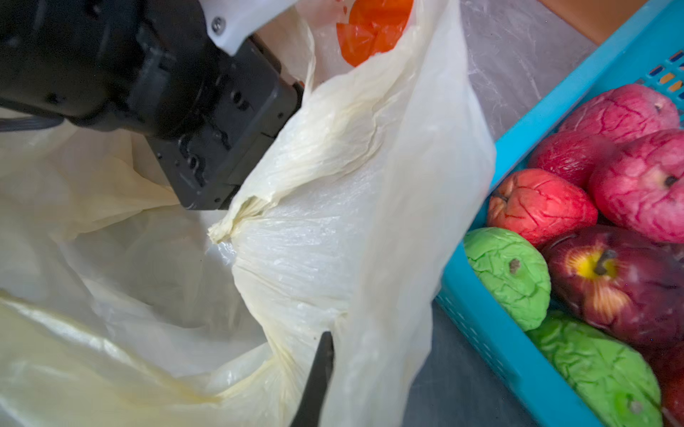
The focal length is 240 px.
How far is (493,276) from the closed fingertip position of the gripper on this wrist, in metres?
0.108

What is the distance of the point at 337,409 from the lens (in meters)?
0.061

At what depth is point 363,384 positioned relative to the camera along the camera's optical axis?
0.242 ft

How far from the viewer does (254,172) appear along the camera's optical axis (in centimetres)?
10.4

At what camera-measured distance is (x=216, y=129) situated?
99 mm

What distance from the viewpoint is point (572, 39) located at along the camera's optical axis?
0.338 metres

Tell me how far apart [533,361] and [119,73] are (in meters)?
0.172

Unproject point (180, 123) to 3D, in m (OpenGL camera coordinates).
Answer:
(-0.066, 0.034, -0.103)

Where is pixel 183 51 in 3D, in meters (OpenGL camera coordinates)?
(-0.056, 0.054, -0.088)

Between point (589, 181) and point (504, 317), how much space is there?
0.531ft

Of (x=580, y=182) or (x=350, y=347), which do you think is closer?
(x=350, y=347)

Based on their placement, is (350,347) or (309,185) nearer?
(350,347)

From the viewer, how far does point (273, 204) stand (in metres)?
0.106

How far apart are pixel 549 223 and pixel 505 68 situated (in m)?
0.232

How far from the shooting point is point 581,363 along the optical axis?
13.3 centimetres

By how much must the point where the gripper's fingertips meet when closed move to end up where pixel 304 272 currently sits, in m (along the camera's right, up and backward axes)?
(-0.014, 0.025, -0.008)

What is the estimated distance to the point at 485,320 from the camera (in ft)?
0.302

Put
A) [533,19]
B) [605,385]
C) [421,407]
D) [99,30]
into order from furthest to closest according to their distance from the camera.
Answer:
[533,19], [421,407], [605,385], [99,30]

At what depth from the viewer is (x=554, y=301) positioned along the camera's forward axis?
16.3 centimetres

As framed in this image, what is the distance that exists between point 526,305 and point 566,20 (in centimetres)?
49.2

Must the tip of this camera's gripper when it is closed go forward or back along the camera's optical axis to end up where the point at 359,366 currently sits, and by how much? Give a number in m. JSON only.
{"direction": "back", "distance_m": 0.019}

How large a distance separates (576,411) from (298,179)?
13.1 centimetres

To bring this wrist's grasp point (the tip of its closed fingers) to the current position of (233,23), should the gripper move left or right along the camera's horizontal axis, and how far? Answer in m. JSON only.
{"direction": "left", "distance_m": 0.038}

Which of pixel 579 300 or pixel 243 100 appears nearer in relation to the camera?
pixel 243 100

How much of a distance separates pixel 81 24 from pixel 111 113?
0.087 feet

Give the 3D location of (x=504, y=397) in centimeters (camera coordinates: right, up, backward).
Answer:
(12.5, -13.0, -17.7)

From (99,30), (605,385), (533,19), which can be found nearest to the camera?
(99,30)
